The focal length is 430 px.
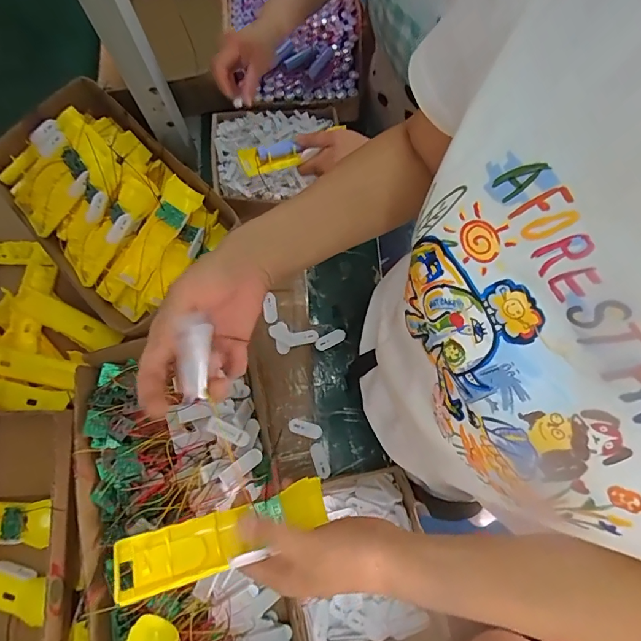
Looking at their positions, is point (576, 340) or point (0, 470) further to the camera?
point (0, 470)

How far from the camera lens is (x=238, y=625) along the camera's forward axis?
20.20 inches

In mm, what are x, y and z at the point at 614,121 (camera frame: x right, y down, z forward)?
(123, -83, 179)

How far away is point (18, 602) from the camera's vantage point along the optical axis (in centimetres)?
48.6

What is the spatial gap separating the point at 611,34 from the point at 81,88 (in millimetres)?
687

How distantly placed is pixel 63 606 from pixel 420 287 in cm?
52.2

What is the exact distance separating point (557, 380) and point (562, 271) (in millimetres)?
54

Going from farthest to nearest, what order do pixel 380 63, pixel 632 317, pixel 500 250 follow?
1. pixel 380 63
2. pixel 500 250
3. pixel 632 317

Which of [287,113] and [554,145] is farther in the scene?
[287,113]

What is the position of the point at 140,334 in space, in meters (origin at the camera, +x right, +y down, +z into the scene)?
(-0.233, 0.018, 0.556)

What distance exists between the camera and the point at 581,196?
0.633 ft

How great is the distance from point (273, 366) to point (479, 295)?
0.43 meters

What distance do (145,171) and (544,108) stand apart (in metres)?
0.57

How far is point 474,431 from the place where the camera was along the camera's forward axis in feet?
0.84

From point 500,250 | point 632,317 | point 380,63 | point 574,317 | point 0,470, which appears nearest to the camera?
point 632,317

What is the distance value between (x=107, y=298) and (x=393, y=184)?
0.42 metres

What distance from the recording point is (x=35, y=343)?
625mm

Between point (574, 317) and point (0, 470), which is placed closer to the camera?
point (574, 317)

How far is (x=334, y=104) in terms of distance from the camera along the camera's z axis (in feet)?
2.22

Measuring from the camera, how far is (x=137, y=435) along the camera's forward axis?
0.55 m

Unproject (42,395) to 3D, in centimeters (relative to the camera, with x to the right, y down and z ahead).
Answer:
(-37.2, 10.0, 57.5)

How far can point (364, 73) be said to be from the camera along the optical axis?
67.4 centimetres

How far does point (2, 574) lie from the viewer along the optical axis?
1.619 feet
